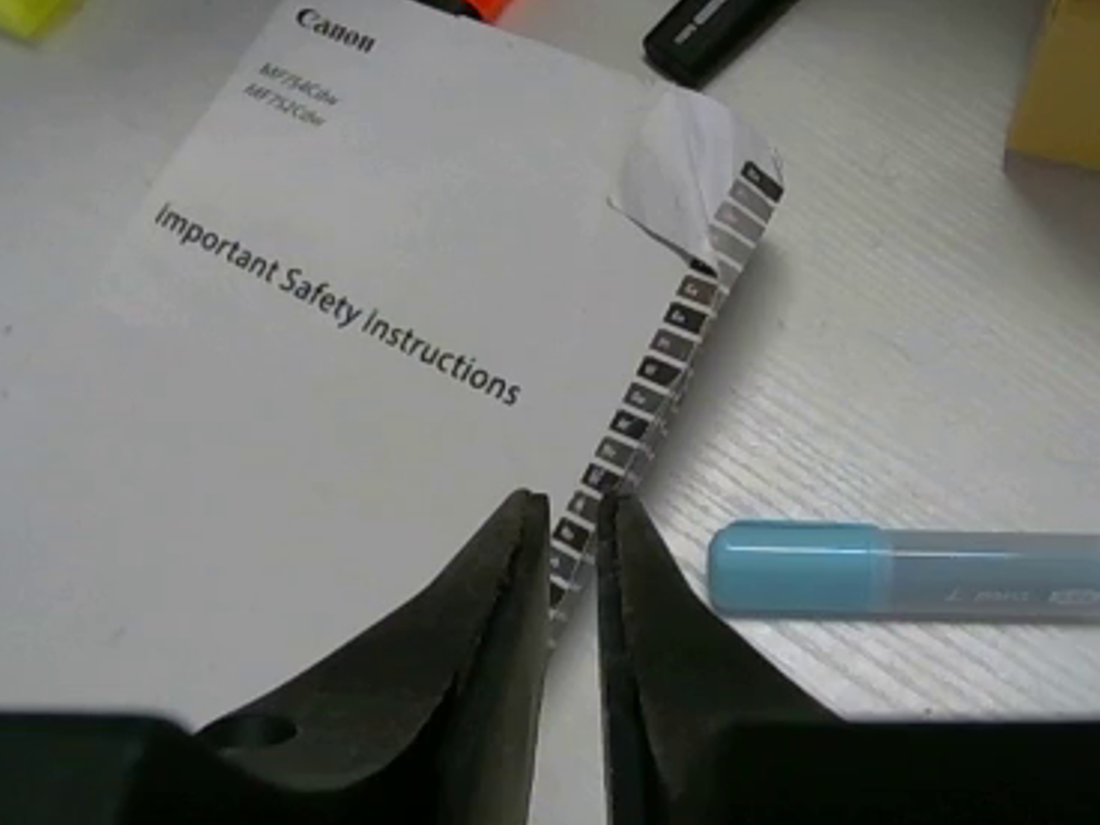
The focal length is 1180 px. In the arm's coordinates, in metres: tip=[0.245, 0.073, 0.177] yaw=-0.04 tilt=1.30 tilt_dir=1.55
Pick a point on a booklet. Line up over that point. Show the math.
Booklet: at (413, 225)
Where the gripper would land: (573, 521)
Gap right in the image ~ -0.064 m
Gap up in the image ~ 0.133 m
Image right, in the arm's axes = (cos(yaw), sin(yaw)) = (cos(-0.04), sin(-0.04)) = (0.999, -0.040)
Image up, in the arm's axes = (-sin(yaw), cos(yaw)) = (0.040, 0.999)
Move = gap right * image right + gap up * image up = -0.064 * (0.999, -0.040) + 0.133 * (0.040, 0.999) = (-0.059, 0.135) m
Goal = tip + move = (0.245, 0.073) + (-0.059, 0.135) = (0.186, 0.208) m
Length of the move = sqrt((-0.059)**2 + 0.135**2) = 0.147 m
Lined up before moving (within 0.02 m)? 0.147 >= 0.02, so no
